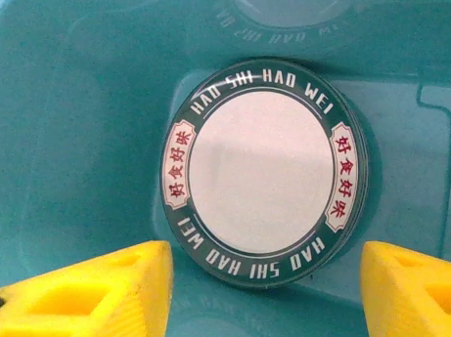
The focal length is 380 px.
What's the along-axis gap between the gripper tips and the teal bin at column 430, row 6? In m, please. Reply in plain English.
0.121 m more.
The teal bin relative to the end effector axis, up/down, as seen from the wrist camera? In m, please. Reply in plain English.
Jog 0.040 m up.
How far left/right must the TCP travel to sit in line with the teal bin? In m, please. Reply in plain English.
That's 0.080 m to the right.
